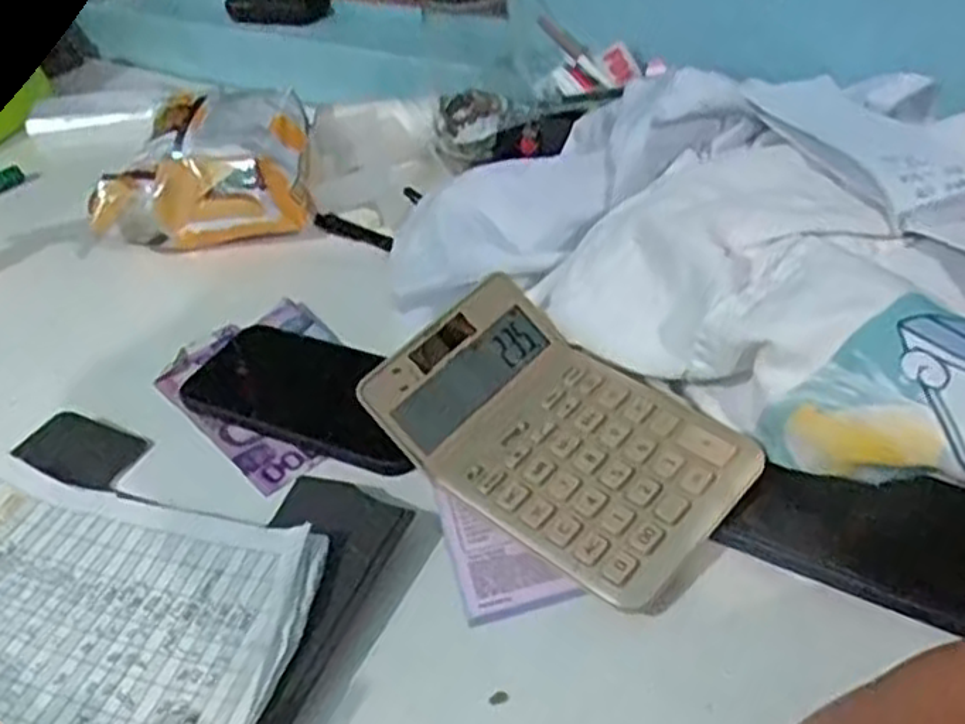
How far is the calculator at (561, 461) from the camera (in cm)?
43.8
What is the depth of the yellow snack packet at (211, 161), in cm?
68.5
